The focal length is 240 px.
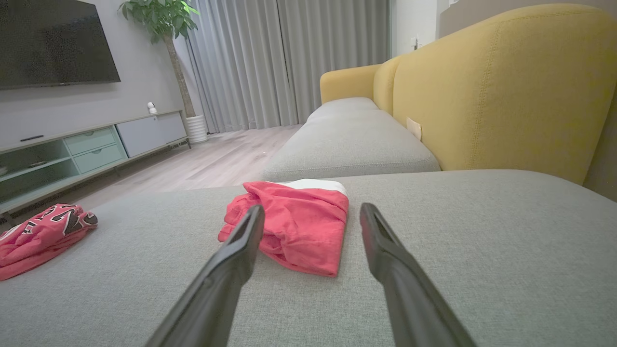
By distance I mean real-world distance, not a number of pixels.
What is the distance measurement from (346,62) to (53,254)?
383.8 cm

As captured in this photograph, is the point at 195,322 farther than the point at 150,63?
No

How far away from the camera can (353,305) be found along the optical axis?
0.717ft

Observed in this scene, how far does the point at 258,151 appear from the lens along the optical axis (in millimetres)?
2482

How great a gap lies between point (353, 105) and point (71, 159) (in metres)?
2.270

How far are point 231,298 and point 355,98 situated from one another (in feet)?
9.154

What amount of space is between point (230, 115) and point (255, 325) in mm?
4279

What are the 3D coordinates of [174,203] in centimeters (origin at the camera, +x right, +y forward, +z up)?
(-27.7, 48.5, -2.3)

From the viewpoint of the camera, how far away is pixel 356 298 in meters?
0.224

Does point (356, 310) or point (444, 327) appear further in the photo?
point (356, 310)

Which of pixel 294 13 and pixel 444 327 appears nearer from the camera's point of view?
pixel 444 327

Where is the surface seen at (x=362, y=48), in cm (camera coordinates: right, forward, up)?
(77.2, 337.9, 207.4)

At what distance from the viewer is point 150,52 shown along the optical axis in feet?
9.740

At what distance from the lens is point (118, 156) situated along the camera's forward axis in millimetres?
2141

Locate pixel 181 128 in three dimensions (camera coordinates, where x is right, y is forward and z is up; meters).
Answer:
(-1.619, 2.990, 0.815)

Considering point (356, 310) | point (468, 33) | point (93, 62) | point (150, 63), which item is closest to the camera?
point (356, 310)

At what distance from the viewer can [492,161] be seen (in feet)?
1.866

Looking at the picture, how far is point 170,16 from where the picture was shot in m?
2.795

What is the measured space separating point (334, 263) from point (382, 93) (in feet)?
6.040

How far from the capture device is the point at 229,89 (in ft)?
12.650

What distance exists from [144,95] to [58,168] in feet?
4.960

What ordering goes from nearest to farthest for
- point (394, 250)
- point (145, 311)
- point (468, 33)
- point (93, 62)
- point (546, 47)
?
point (394, 250) < point (145, 311) < point (546, 47) < point (468, 33) < point (93, 62)

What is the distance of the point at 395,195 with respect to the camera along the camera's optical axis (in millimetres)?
386
